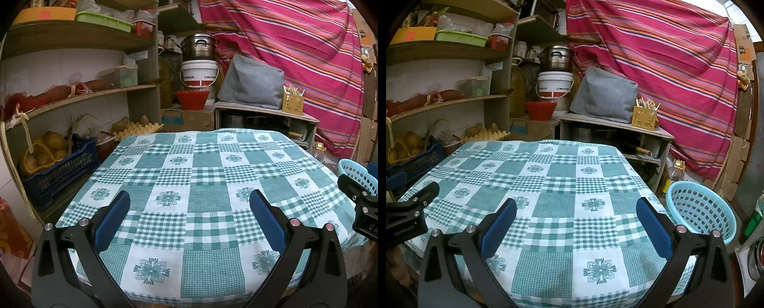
What's the depth of the green-and-white checked cloth at (208, 180) in this frame? Roughly is fine. Spell it out. -> thirty-two centimetres
Tell me the distance from the viewpoint to pixel (266, 49). Roughly is fine. Spell it out. -> eighty-nine centimetres
Is pixel (108, 63) more distant from the camera than 30 centimetres? -> yes
what is distance between the green-and-white checked cloth at (208, 180) and pixel (266, 49)
Roughly is fine. Spell it out. -> one hundred twenty-four centimetres
How much extra depth does pixel (243, 74) have over pixel (97, 130)? Roughly is fine. Spell it out. -> twenty-seven centimetres
